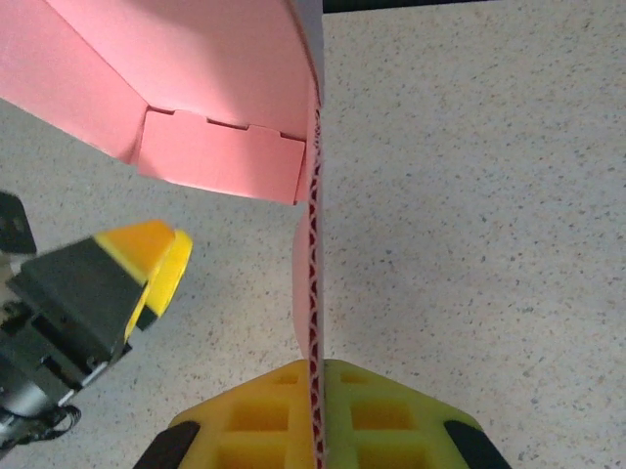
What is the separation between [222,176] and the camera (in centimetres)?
22.9

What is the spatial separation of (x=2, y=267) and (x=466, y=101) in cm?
36.3

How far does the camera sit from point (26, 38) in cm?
13.8

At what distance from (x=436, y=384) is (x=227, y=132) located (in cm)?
22.5

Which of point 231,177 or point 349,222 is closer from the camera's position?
point 231,177

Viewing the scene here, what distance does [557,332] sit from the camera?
0.866 ft

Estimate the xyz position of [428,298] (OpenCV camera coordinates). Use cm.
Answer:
(8.8, 4.6, 29.5)

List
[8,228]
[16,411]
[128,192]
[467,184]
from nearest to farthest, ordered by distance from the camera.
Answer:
[16,411] → [8,228] → [467,184] → [128,192]

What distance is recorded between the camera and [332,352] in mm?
305

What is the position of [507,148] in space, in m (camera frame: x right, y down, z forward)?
(0.158, -0.074, 0.311)

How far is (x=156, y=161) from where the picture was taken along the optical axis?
0.226 metres

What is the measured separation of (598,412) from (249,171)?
0.270m

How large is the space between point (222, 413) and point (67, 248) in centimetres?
15.8

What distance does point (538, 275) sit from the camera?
0.278m

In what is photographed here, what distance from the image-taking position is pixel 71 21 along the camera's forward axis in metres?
0.145

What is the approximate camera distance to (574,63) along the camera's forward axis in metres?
0.315

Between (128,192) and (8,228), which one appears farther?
(128,192)
